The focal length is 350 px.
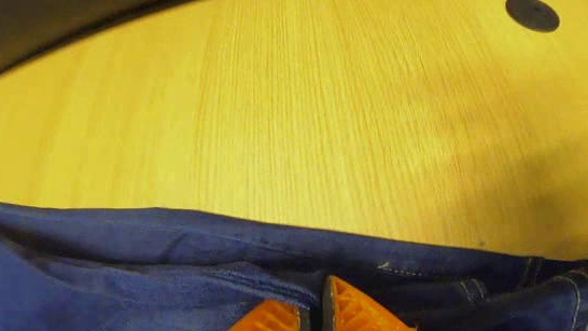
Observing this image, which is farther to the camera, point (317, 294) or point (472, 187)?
point (472, 187)

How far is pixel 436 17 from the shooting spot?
0.259 meters

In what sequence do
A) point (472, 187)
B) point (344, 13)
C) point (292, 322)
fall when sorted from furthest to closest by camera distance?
point (344, 13) > point (472, 187) > point (292, 322)

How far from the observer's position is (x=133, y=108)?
28.8cm

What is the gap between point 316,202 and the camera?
217 millimetres

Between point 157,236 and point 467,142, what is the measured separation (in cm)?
21.4

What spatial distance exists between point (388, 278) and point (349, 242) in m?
0.033

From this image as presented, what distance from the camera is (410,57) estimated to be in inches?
9.75

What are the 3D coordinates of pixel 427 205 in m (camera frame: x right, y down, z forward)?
(0.081, 0.029, 0.200)

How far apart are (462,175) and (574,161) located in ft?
0.292

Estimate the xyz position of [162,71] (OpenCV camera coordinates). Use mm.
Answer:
(-126, -98, 301)

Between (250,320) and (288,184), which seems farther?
(288,184)

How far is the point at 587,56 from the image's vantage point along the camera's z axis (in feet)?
0.677

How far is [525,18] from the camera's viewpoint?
0.239m

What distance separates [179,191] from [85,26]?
0.978 ft

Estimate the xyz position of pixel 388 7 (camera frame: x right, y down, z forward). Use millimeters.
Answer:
(85, -162, 276)

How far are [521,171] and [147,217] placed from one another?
9.86 inches

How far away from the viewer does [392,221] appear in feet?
0.659

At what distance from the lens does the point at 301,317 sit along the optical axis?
115 mm

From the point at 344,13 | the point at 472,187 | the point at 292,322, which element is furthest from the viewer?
the point at 344,13

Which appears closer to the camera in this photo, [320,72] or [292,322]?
[292,322]

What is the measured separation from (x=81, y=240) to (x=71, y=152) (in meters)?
0.119

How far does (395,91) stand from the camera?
23.9cm
